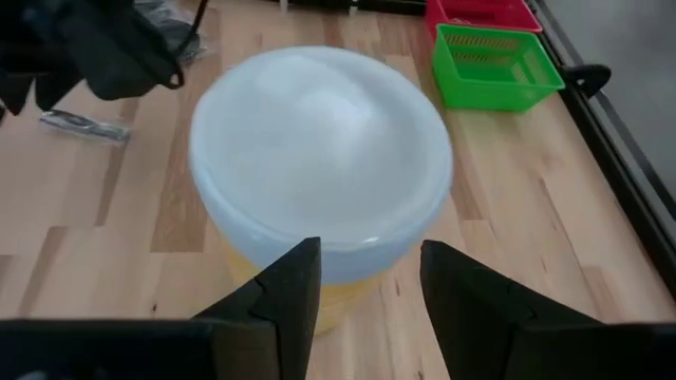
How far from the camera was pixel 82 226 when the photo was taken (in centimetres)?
31.0

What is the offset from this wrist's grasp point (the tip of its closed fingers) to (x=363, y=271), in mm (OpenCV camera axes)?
(-1, 11, 19)

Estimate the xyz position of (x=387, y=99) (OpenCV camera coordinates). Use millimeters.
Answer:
(21, -41, 151)

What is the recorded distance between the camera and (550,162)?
17.52 inches

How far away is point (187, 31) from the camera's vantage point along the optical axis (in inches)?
17.47

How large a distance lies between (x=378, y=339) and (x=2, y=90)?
36.2 cm

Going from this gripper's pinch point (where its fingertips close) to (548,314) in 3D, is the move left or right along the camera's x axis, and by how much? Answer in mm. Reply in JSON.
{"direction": "right", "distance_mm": 27}

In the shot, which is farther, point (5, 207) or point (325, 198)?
point (5, 207)

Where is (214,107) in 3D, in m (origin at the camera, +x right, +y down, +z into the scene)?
(-0.048, -0.033, 0.133)

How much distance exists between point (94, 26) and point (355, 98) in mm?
200

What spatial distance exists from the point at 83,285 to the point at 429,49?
524 millimetres

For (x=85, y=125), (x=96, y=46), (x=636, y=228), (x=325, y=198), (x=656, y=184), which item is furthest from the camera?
(x=656, y=184)

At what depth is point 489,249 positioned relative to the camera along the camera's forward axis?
1.198 ft

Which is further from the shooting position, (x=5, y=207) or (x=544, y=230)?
(x=544, y=230)

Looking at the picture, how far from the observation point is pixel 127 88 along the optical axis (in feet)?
0.790

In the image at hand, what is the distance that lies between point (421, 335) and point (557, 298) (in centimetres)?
15.5

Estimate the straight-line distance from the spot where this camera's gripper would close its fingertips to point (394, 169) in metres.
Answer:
0.038

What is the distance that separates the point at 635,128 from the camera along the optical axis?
75.51 inches

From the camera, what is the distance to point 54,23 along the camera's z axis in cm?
22.4

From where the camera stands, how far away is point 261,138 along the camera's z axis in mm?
130

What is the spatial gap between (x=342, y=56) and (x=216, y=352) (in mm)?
147

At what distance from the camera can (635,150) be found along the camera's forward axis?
5.982 feet

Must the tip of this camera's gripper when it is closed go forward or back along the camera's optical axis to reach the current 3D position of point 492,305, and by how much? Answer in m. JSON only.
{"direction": "back", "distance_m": 0.044}

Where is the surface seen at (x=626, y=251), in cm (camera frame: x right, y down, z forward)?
(33.2, 6.9, 39.1)

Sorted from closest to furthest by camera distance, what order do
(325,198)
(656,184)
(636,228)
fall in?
(325,198) → (636,228) → (656,184)

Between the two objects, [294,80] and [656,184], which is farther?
[656,184]

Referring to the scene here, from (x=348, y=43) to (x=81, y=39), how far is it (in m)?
0.351
